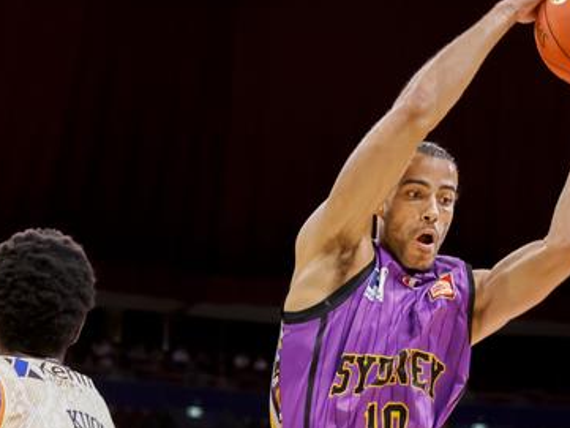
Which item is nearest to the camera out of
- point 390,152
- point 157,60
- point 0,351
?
point 0,351

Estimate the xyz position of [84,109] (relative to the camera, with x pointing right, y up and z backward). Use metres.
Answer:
(-3.57, 1.85, -26.76)

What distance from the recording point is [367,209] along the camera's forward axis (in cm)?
438

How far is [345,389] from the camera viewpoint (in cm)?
443

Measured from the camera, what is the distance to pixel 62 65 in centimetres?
2627

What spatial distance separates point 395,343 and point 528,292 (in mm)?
529

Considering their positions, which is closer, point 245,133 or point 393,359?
point 393,359

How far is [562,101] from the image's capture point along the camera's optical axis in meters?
27.7

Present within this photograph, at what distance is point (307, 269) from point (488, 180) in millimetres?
24203

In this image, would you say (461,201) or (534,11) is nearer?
(534,11)

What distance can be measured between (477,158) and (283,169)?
369 cm

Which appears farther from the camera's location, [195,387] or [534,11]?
[195,387]

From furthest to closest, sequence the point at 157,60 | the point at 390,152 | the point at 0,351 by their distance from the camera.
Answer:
the point at 157,60, the point at 390,152, the point at 0,351

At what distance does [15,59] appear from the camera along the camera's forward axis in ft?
84.7

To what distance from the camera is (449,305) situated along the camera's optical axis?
4.67m

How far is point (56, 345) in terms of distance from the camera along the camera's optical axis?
3.56 metres

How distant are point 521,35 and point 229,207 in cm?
631

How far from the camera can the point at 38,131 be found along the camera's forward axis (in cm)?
2660

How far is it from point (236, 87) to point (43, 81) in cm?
352

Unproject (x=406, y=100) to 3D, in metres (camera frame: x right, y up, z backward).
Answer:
(0.35, 0.33, -4.32)

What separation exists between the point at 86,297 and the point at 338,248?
1.13 meters

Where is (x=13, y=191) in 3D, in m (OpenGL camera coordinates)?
(-4.88, 0.39, -27.00)

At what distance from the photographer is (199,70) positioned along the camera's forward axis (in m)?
27.2
